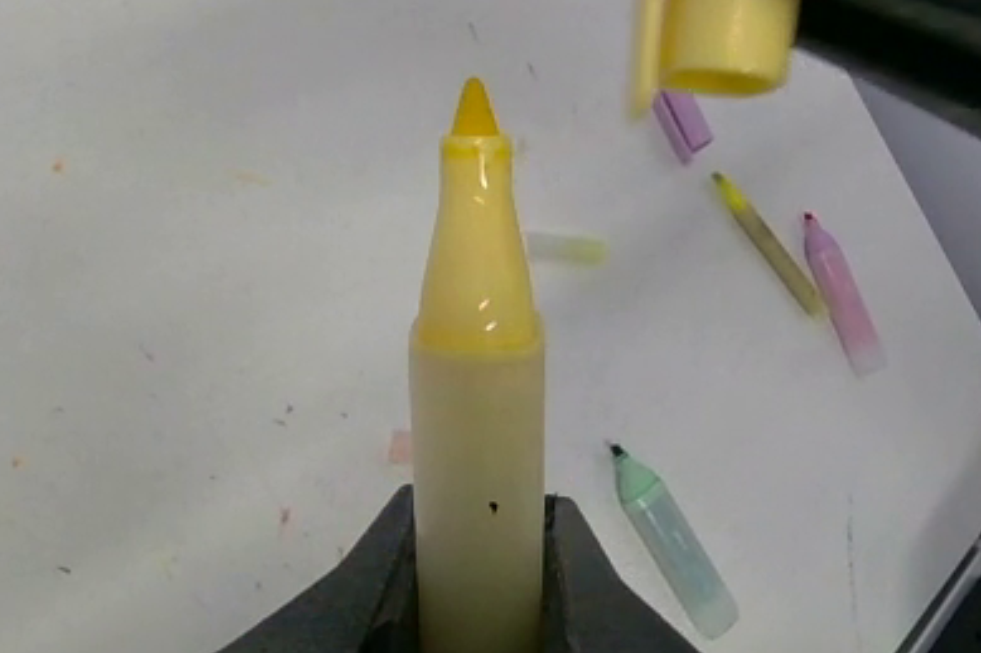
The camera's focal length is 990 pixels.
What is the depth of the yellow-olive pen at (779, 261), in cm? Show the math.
Physical size: about 10.5 cm
Endpoints: (713, 174), (822, 316)
Size in the image = sqrt((822 - 713)^2 + (316 - 174)^2) = 179 px
Distance = focal length * physical size / size in the image = 990 * 10.5 / 179 = 58.1 cm
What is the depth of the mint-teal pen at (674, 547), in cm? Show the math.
Physical size: about 10.5 cm
Endpoints: (613, 445), (724, 631)
Size in the image = sqrt((724 - 613)^2 + (631 - 445)^2) = 217 px
Distance = focal length * physical size / size in the image = 990 * 10.5 / 217 = 47.9 cm
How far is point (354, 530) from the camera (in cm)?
38.5
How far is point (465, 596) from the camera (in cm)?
10.8
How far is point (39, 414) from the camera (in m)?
0.33
